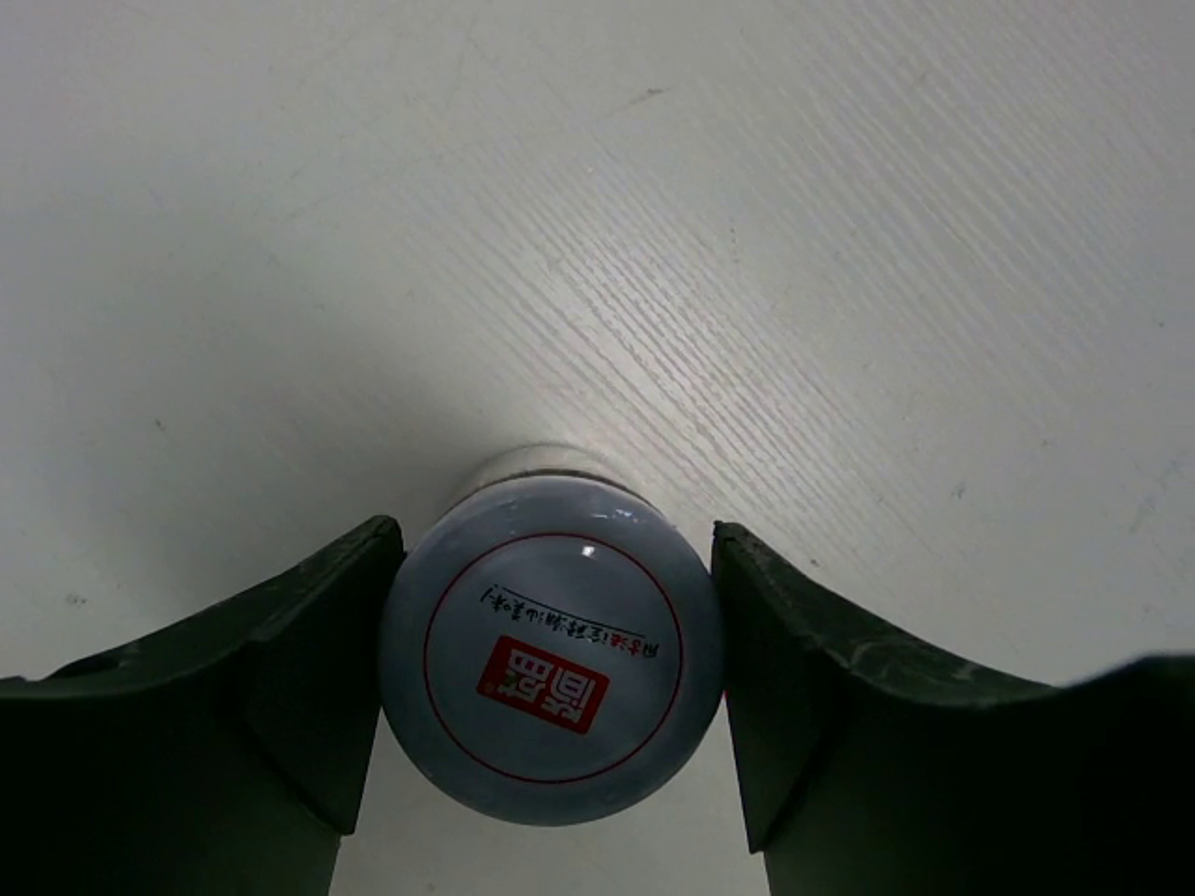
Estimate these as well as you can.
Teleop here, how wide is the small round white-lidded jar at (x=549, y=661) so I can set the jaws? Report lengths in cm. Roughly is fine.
The breadth of the small round white-lidded jar at (x=549, y=661) is about 6 centimeters.
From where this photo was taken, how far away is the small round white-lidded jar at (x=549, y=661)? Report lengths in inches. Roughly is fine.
The z-distance from the camera to the small round white-lidded jar at (x=549, y=661) is 5 inches.
